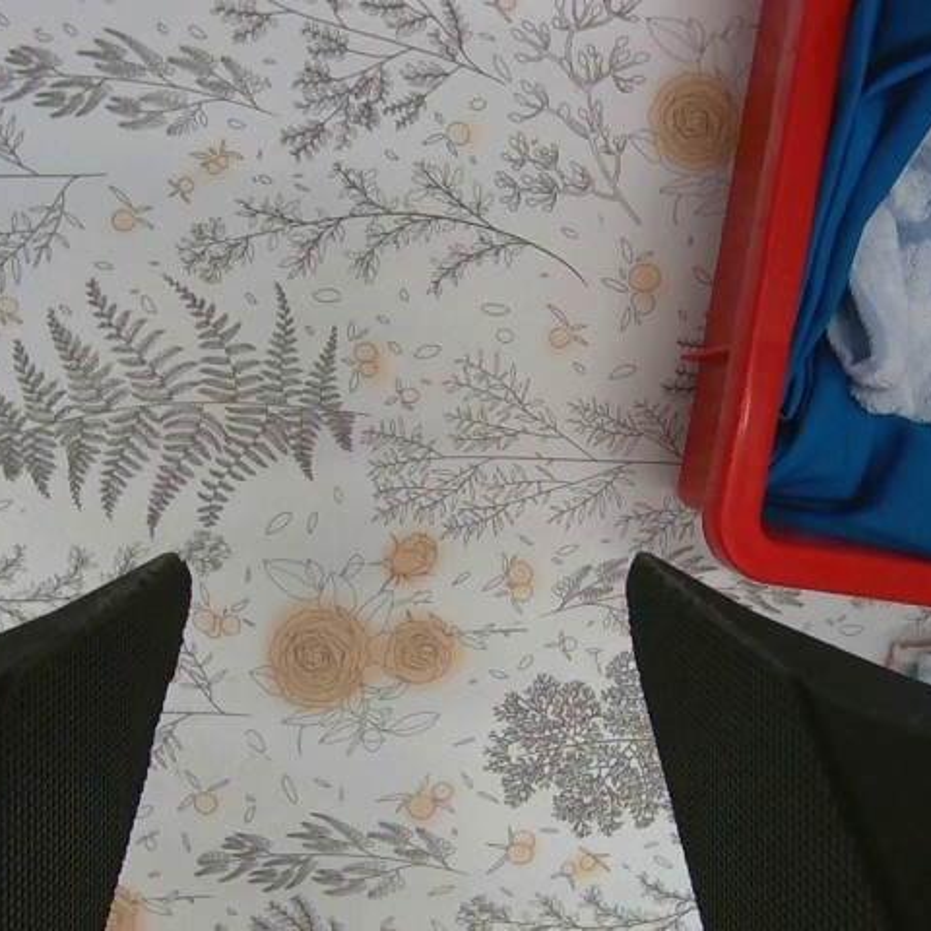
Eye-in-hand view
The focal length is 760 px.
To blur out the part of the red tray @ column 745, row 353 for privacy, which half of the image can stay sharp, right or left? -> Left.
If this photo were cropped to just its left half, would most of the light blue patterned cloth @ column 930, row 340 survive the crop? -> No.
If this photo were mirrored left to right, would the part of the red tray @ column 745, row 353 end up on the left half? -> Yes.
